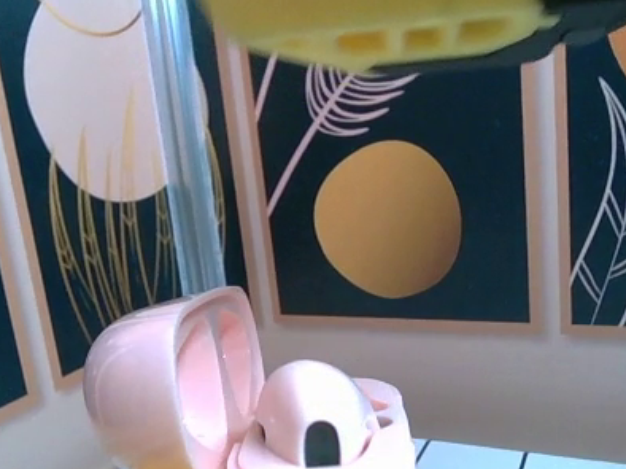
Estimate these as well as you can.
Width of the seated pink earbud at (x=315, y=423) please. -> 1.3 centimetres
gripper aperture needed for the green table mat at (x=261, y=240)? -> No green table mat in view, so I can't say.
